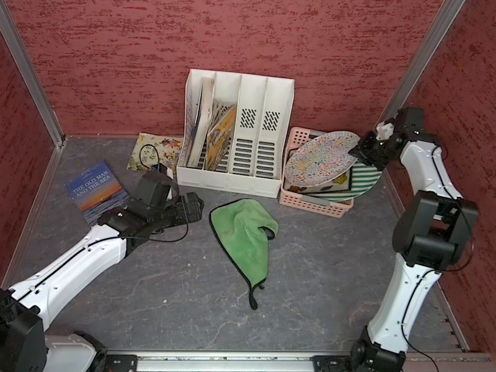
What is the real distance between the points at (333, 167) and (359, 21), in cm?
41.7
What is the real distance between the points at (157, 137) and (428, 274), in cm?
91.1
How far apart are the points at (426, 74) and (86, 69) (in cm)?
104.3
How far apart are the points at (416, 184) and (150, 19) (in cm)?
76.8
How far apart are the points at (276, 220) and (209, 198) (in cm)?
21.9
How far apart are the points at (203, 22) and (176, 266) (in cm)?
68.4
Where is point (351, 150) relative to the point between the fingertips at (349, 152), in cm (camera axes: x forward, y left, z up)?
-1.4, -0.1, 0.5
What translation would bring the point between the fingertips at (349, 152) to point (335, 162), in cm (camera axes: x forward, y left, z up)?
0.6, 3.9, -2.9
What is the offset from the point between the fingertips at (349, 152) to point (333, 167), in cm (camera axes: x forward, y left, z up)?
-0.5, 5.0, -4.5
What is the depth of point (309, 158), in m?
1.108
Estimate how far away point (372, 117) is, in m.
1.192
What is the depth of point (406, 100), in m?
1.096
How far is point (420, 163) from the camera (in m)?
0.660
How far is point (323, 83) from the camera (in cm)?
109.1
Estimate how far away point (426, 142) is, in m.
0.709
